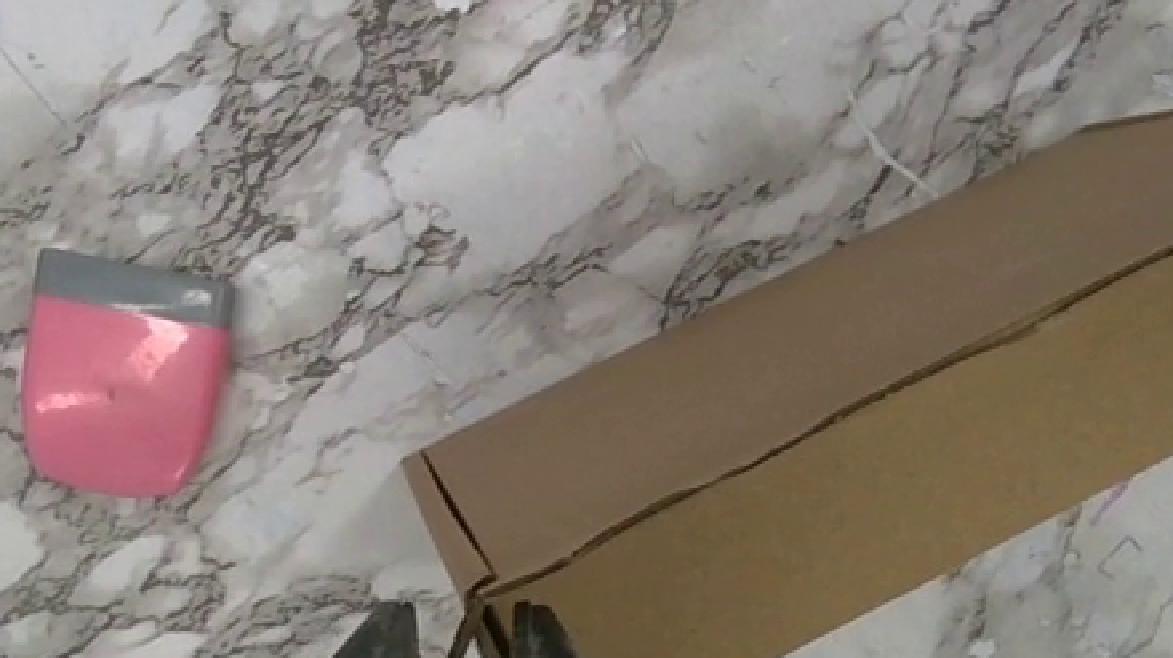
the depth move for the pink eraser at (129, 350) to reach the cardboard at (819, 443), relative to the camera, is closer
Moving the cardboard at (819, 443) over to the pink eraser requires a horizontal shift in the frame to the left.
